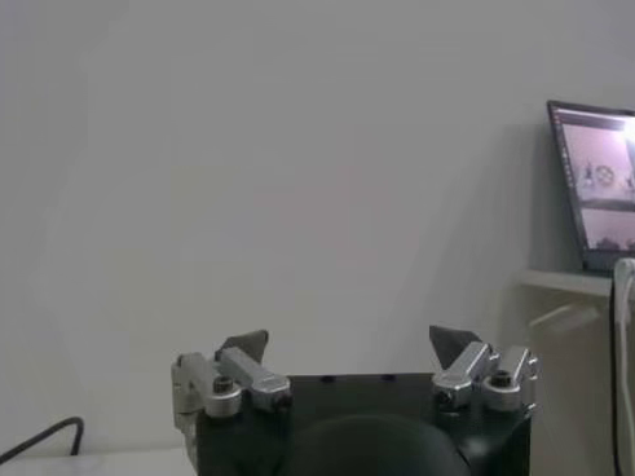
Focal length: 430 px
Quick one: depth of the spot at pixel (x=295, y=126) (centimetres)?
approximately 60.5 centimetres
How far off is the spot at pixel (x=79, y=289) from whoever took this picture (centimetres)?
approximately 54.1 centimetres
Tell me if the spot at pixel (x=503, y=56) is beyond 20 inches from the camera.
yep
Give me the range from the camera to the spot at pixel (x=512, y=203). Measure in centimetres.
approximately 70.4 centimetres
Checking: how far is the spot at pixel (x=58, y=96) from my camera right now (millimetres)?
approximately 527 millimetres
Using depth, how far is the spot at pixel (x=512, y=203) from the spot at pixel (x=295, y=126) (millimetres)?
approximately 385 millimetres
